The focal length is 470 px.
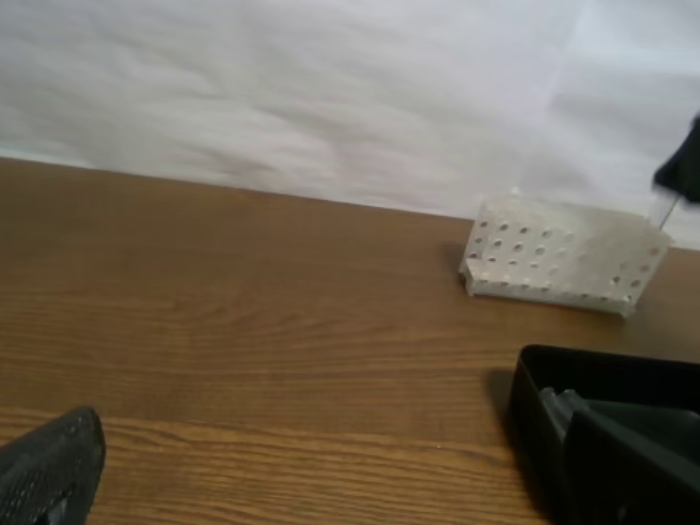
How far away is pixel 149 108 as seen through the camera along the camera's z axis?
56.3cm

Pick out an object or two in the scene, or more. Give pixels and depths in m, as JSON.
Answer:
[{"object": "perforated white block", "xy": [562, 254], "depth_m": 0.480}]

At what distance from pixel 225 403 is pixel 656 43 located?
0.611 m

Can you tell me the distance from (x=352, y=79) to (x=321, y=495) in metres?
0.454

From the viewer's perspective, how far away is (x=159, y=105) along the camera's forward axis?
0.562 meters

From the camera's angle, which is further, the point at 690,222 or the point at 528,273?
the point at 690,222

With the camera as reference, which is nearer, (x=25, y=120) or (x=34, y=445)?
(x=34, y=445)

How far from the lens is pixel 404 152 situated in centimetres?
60.7

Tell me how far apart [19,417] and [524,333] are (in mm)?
403

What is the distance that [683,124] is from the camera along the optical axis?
1.994 feet

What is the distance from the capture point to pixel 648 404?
1.257 ft

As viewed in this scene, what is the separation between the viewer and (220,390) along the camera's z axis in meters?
0.323

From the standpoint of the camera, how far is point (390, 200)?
0.640 m

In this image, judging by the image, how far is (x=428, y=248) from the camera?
0.562 metres

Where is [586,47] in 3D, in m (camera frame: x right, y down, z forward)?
(0.274, -0.249, 0.555)

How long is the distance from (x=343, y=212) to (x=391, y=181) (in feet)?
0.258

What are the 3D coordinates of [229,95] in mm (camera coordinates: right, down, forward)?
(-144, -200, 560)

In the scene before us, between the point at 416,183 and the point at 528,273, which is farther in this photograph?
the point at 416,183
